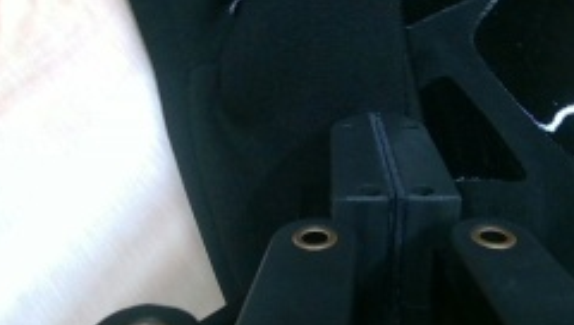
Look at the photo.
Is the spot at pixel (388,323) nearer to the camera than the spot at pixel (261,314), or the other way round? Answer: the spot at pixel (261,314)
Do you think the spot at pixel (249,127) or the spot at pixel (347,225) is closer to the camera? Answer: the spot at pixel (347,225)
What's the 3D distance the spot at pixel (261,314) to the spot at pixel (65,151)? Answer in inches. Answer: 2.9 inches
